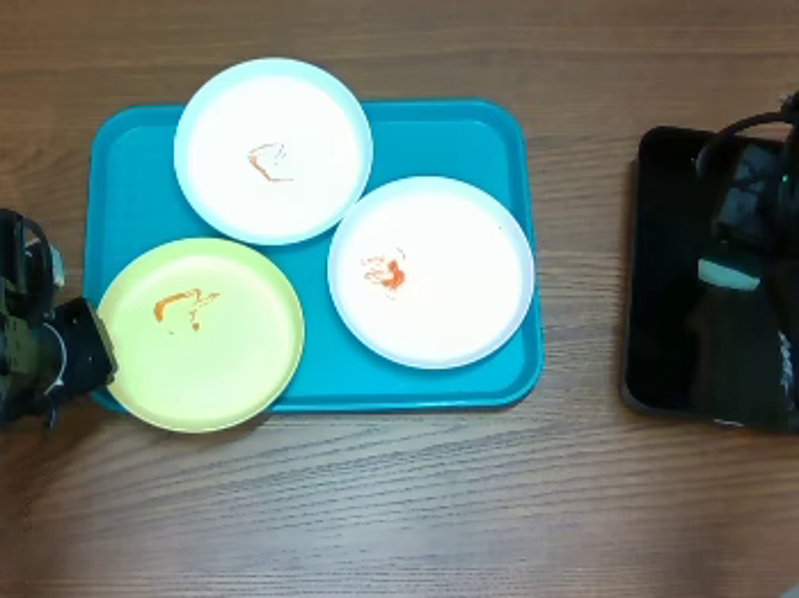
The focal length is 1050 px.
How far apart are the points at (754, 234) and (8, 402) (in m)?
0.57
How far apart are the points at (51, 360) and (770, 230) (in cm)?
52.7
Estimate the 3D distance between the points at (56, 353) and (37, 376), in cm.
2.9
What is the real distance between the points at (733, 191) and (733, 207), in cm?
1.2
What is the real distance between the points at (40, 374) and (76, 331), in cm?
6.2
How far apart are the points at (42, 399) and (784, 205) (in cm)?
55.3
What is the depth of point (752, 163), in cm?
76.9
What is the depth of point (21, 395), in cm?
75.3
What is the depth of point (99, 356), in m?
0.79
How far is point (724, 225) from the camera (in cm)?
75.9
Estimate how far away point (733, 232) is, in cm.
75.8
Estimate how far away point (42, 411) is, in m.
0.80
